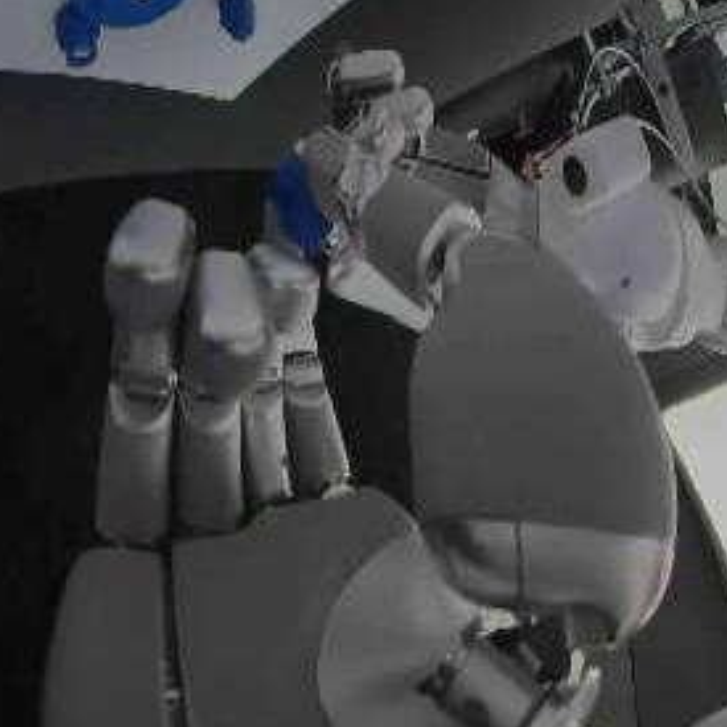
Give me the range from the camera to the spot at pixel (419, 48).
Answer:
328 millimeters
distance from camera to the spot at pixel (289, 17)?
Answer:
190 millimeters
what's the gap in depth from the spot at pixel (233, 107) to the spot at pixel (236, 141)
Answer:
82 millimeters
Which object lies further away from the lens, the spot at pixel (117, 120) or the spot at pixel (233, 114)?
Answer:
the spot at pixel (233, 114)
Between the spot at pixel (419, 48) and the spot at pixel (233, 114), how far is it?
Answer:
213 millimeters
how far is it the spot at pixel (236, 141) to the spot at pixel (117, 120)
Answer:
178 millimeters
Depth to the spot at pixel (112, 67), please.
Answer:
147 millimeters
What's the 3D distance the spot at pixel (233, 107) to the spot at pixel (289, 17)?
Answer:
122 millimeters
